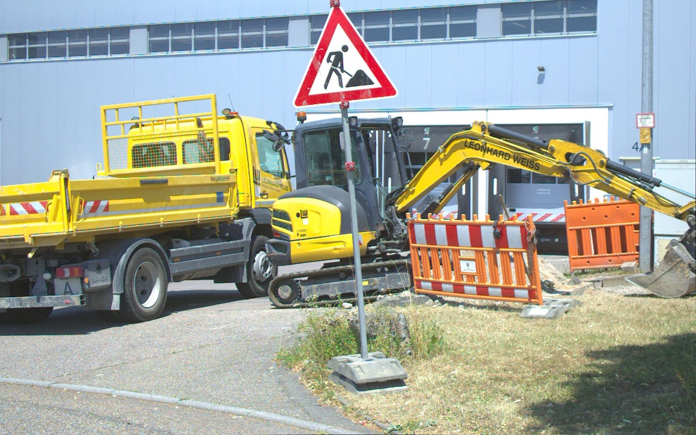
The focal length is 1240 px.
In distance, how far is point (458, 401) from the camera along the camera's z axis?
8.75 m

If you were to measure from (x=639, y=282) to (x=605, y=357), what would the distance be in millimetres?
3600

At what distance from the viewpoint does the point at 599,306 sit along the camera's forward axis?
13.7 m

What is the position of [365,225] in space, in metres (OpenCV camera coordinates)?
(0.26, 0.16, 15.93)

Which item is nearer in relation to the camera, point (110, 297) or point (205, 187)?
point (110, 297)

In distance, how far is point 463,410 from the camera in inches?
333

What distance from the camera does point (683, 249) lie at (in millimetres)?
13608

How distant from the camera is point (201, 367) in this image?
1191 centimetres

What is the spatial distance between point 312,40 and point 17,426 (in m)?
38.1

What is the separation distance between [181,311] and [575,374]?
8.33 m

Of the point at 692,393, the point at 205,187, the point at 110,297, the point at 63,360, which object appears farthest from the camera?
the point at 205,187

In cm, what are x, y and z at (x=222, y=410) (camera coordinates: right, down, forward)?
(-94, 151, 952)

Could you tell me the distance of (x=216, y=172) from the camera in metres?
18.3

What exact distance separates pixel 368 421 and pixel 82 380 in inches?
156

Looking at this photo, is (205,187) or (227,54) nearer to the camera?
(205,187)

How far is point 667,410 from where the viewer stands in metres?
7.90

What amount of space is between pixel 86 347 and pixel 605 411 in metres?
7.41

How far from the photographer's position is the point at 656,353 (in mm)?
10489

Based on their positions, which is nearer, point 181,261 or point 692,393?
point 692,393

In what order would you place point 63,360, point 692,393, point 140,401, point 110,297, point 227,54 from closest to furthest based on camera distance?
1. point 692,393
2. point 140,401
3. point 63,360
4. point 110,297
5. point 227,54

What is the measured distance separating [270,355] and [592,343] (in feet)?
10.3

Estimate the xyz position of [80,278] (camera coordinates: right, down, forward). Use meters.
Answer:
(-3.21, 0.78, 15.05)

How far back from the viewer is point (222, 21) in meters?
48.2
